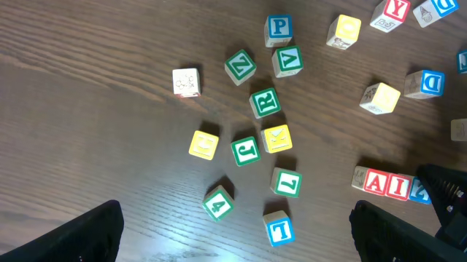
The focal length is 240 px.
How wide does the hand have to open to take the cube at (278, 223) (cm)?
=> Around 3.1 centimetres, I'd say.
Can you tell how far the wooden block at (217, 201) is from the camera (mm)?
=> The depth is 288 millimetres.
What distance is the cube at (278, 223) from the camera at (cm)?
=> 28.9 centimetres from the camera.
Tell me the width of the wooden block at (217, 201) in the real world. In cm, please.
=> Just about 3.3 centimetres.
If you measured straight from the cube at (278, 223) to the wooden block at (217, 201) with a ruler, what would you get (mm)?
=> Around 79 millimetres, point to point.
